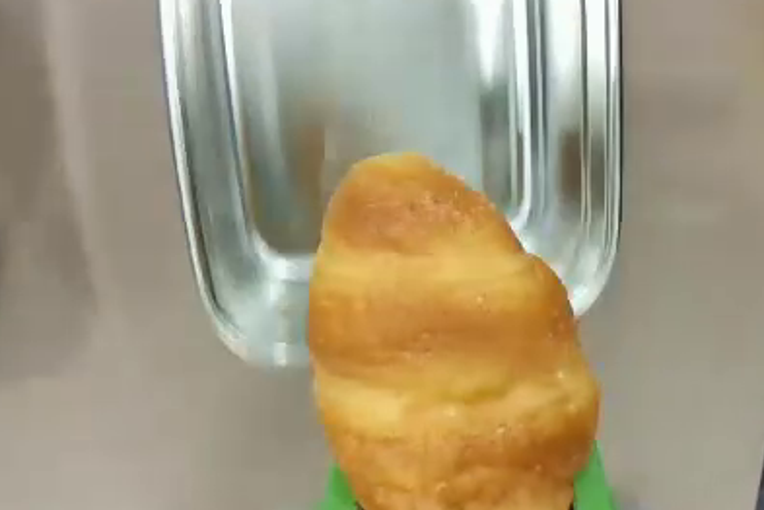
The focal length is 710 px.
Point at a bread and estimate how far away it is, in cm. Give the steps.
Location: (453, 380)
Opposite edges: (335, 456), (597, 399)
Apparent size = sqrt((597 - 335)^2 + (456 - 399)^2) = 268 px
Physical size: about 4.3 cm
Depth = focal length * physical size / apparent size = 710 * 4.3 / 268 = 11.4 cm
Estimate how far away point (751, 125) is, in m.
0.28
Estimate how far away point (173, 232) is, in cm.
23.4
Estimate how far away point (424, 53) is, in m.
0.24
